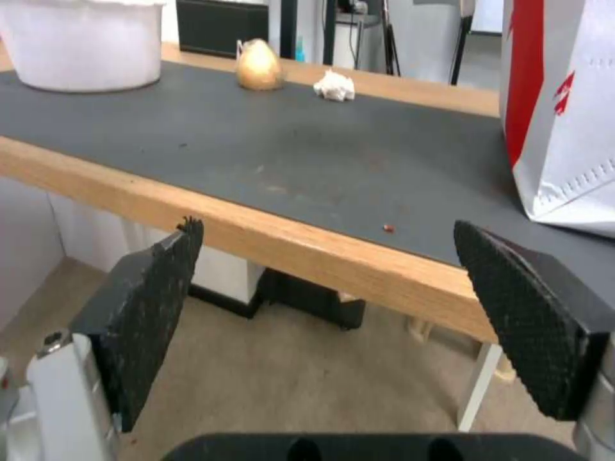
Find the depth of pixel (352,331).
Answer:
126.7 centimeters
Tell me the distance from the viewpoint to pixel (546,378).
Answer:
8.1 centimeters
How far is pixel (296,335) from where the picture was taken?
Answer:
122.5 centimeters
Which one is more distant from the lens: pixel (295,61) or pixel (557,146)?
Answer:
Pixel (295,61)
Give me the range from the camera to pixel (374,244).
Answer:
22.6 centimeters
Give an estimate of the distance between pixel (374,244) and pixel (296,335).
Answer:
105.0 centimeters
